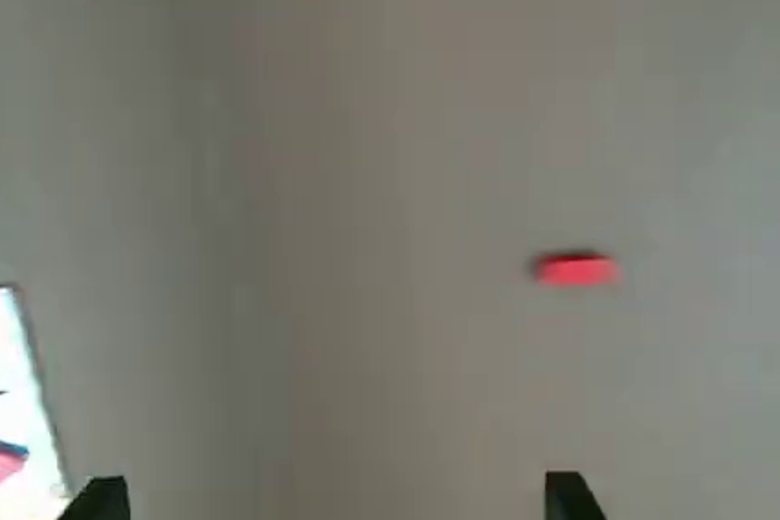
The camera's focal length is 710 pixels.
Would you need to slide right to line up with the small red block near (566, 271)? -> yes
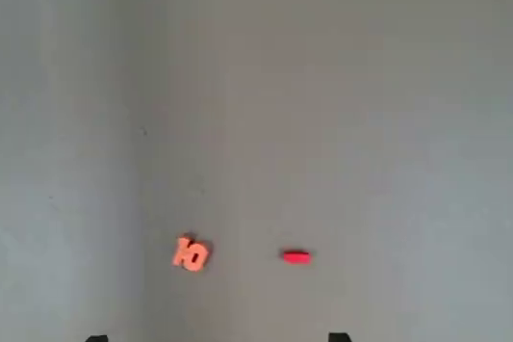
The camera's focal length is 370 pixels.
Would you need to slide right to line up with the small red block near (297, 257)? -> yes
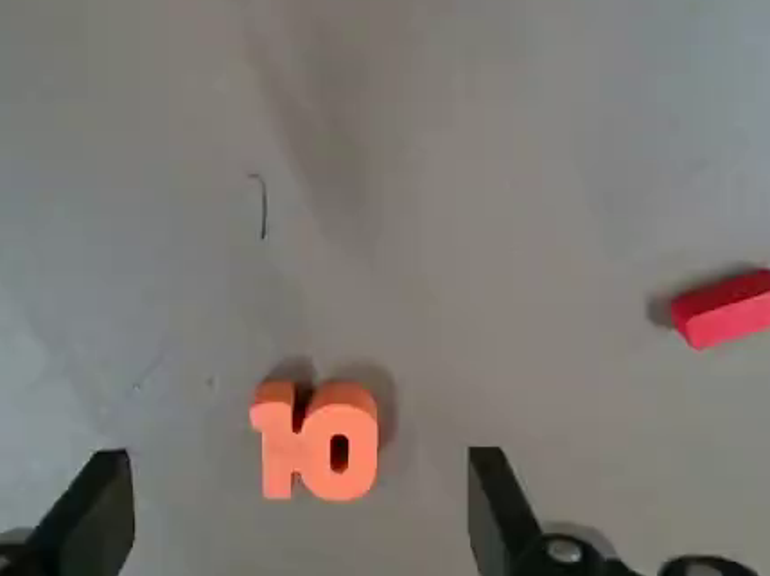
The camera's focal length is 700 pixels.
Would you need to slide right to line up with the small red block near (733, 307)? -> yes
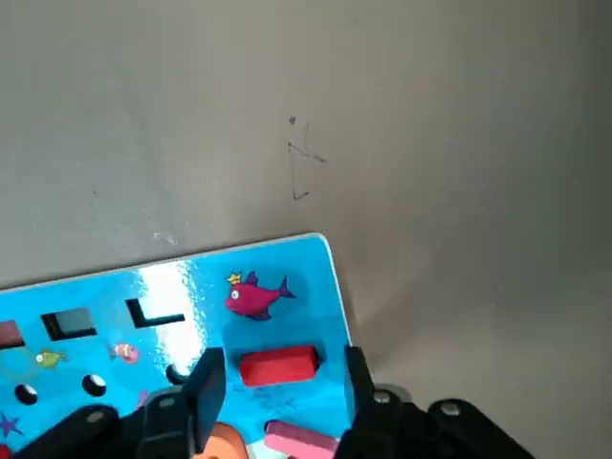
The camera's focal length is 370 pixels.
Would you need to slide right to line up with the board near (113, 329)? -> no
